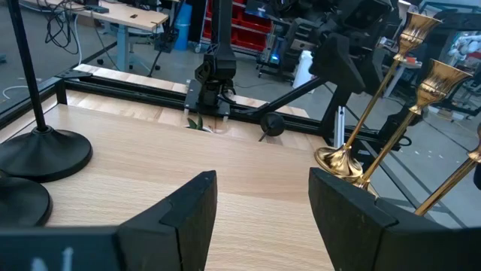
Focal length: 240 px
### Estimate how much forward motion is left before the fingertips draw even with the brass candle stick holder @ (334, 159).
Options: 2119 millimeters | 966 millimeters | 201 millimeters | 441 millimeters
201 millimeters

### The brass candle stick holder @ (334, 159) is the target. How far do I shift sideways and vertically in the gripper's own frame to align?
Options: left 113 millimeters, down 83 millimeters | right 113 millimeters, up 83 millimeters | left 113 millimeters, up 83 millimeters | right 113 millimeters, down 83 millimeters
right 113 millimeters, down 83 millimeters

